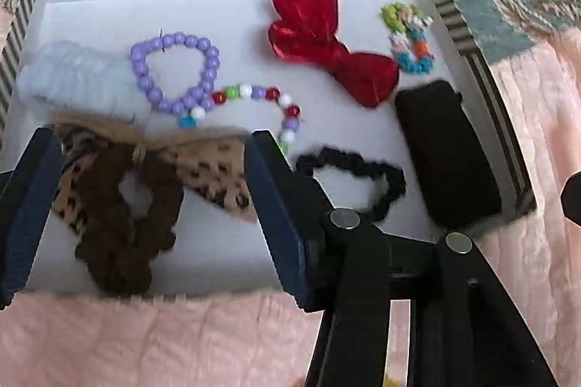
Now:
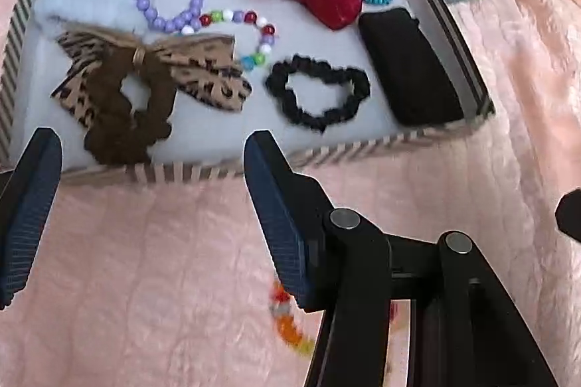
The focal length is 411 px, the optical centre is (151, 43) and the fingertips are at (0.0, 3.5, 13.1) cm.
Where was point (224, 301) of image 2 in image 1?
out of view
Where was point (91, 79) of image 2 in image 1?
[83, 177]
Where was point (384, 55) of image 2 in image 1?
[421, 140]
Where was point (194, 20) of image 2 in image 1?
[206, 99]
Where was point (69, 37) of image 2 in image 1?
[57, 127]
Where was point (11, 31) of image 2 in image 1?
out of view
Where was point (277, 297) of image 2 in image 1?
out of view
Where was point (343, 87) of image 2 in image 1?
[376, 182]
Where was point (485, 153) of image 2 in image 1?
[517, 243]
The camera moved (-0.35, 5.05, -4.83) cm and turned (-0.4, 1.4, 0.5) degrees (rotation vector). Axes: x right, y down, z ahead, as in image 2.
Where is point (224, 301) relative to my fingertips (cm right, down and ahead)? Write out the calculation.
In image 1: out of view, so can't triangulate
Depth ≈ 18.4 cm
Right of the camera ≈ 3.9 cm
Down from the camera ≈ 13.7 cm
From the fingertips = (right, down, depth) − fingertips = (3.9, 13.7, 18.4) − (0.0, 3.5, 13.1) = (3.9, 10.2, 5.3) cm
Between the fingers? no
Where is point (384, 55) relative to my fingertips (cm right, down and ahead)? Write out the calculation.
In image 1: (421, 140)
Lens distortion: too large to triangulate
Depth ≈ 26.3 cm
Right of the camera ≈ 16.9 cm
Down from the camera ≈ 0.9 cm
From the fingertips = (right, down, depth) − fingertips = (16.9, 0.9, 26.3) − (0.0, 3.5, 13.1) = (16.9, -2.6, 13.2) cm
Between the fingers? no
